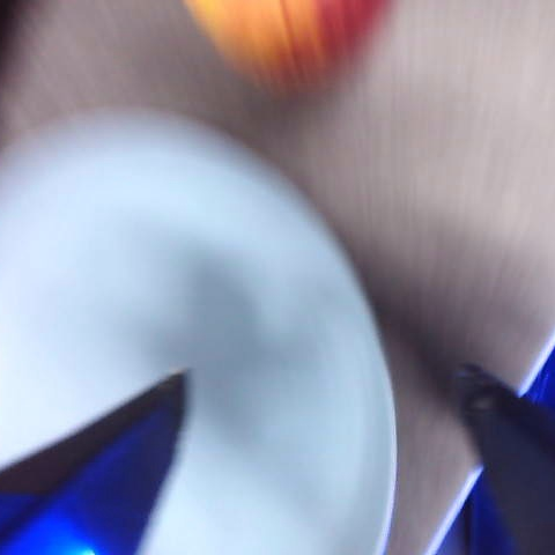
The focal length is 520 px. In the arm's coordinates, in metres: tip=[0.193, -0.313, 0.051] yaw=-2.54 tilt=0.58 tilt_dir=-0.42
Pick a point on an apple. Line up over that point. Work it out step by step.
Apple: pixel (283, 35)
Spot straight below the gripper: (369, 374)
Error right in the image ~ -0.016 m
Error up in the image ~ 0.103 m
Image right, in the arm's axes = (cos(yaw), sin(yaw)) = (cos(-2.54), sin(-2.54)) = (-0.824, -0.566)
Image up, in the arm's axes = (-sin(yaw), cos(yaw)) = (0.566, -0.824)
Move = error right * image right + error up * image up = -0.016 * (-0.824, -0.566) + 0.103 * (0.566, -0.824) = (0.071, -0.076) m
New position = tip + move = (0.193, -0.313) + (0.071, -0.076) = (0.264, -0.389) m
Length of the move = sqrt(0.071**2 + (-0.076)**2) = 0.104 m
Lined up before moving (within 0.02 m)? 0.104 >= 0.02, so no
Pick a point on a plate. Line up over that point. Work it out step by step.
Plate: pixel (121, 301)
Spot straight below the gripper: (369, 374)
Error right in the image ~ -0.100 m
Error up in the image ~ 0.027 m
Image right, in the arm's axes = (cos(yaw), sin(yaw)) = (cos(-2.54), sin(-2.54)) = (-0.824, -0.566)
Image up, in the arm's axes = (-sin(yaw), cos(yaw)) = (0.566, -0.824)
Move = error right * image right + error up * image up = -0.100 * (-0.824, -0.566) + 0.027 * (0.566, -0.824) = (0.098, 0.034) m
New position = tip + move = (0.193, -0.313) + (0.098, 0.034) = (0.291, -0.279) m
Length of the move = sqrt(0.098**2 + 0.034**2) = 0.104 m
Lined up before moving (within 0.02 m)? 0.104 >= 0.02, so no
